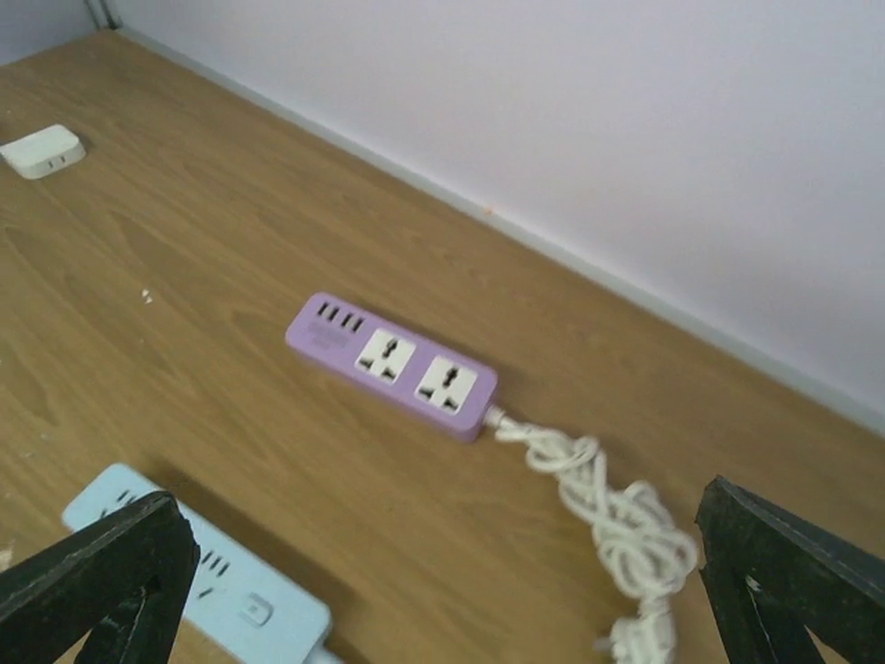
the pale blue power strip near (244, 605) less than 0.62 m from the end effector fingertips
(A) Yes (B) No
(A) Yes
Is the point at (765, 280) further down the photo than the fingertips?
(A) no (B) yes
(A) no
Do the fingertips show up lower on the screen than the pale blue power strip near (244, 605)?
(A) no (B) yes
(A) no
